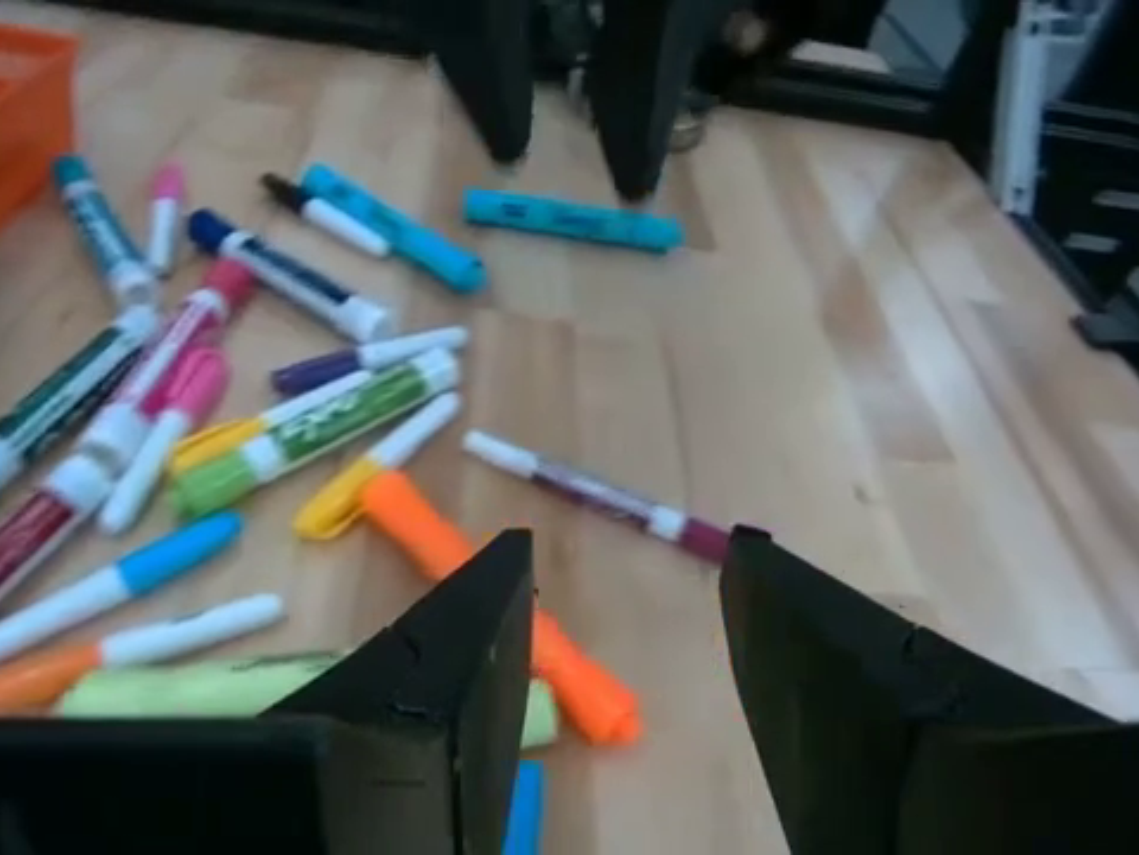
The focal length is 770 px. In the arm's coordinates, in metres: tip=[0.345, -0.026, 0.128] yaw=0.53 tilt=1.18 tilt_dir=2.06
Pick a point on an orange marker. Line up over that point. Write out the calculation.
Orange marker: pixel (575, 675)
Where the gripper would land: below the image
Error right in the image ≈ 0.006 m
Error up in the image ≈ 0.053 m
Image right, in the arm's axes = (cos(yaw), sin(yaw)) = (cos(0.53), sin(0.53)) = (0.863, 0.506)
Image up, in the arm's axes = (-sin(yaw), cos(yaw)) = (-0.506, 0.863)
Move = error right × image right + error up × image up = 0.006 × (0.863, 0.506) + 0.053 × (-0.506, 0.863) = (-0.022, 0.049) m
Goal = tip + move = (0.345, -0.026) + (-0.022, 0.049) = (0.323, 0.023) m
Distance to move = √((-0.022)² + 0.049²) = 0.054 m
Lined up before moving (within 0.02 m)? 0.054 ≥ 0.02, so no
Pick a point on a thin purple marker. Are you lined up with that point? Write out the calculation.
Thin purple marker: pixel (594, 495)
Where the gripper would land: below the image
Error right in the image ≈ 0.013 m
Error up in the image ≈ 0.131 m
Image right, in the arm's axes = (cos(yaw), sin(yaw)) = (cos(0.53), sin(0.53)) = (0.863, 0.506)
Image up, in the arm's axes = (-sin(yaw), cos(yaw)) = (-0.506, 0.863)
Move = error right × image right + error up × image up = 0.013 × (0.863, 0.506) + 0.131 × (-0.506, 0.863) = (-0.055, 0.120) m
Goal = tip + move = (0.345, -0.026) + (-0.055, 0.120) = (0.290, 0.094) m
Distance to move = √((-0.055)² + 0.120²) = 0.132 m
Lined up (within 0.02 m)? 0.132 ≥ 0.02, so no
